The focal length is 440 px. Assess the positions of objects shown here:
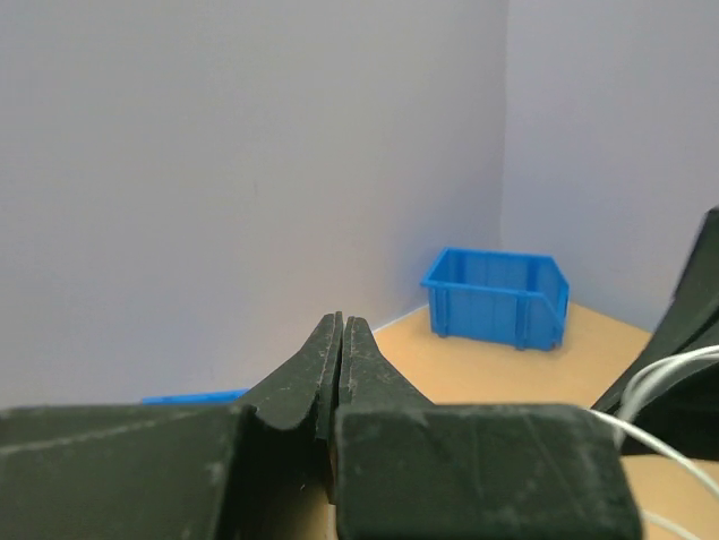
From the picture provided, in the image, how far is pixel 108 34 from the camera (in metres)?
0.474

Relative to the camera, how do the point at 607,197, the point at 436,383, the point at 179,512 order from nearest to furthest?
the point at 179,512
the point at 436,383
the point at 607,197

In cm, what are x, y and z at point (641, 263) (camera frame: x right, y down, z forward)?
(48.5, -1.2, 75.1)

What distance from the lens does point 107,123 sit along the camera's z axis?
500 millimetres

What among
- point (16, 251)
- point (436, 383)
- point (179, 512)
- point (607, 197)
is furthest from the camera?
point (607, 197)

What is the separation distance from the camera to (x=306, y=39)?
600mm

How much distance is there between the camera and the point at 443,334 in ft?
2.621

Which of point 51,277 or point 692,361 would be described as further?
point 51,277

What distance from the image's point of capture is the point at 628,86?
67.9 cm

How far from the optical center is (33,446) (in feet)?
0.106

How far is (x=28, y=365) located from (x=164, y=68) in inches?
15.39

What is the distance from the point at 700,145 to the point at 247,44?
0.645 metres

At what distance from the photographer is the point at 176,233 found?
585 mm

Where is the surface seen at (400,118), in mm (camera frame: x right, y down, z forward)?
(67, -250, 732)

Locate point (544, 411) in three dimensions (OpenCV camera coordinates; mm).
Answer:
(14, 11, 34)

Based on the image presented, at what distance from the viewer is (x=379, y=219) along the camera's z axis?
2.542 ft

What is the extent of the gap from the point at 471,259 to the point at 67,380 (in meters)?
0.681

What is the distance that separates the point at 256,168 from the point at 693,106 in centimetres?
62.4

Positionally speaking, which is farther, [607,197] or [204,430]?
[607,197]

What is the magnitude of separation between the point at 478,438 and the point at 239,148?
2.015 feet

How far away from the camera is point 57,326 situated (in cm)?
53.8

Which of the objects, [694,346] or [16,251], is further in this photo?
[16,251]

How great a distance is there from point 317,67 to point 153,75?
219mm
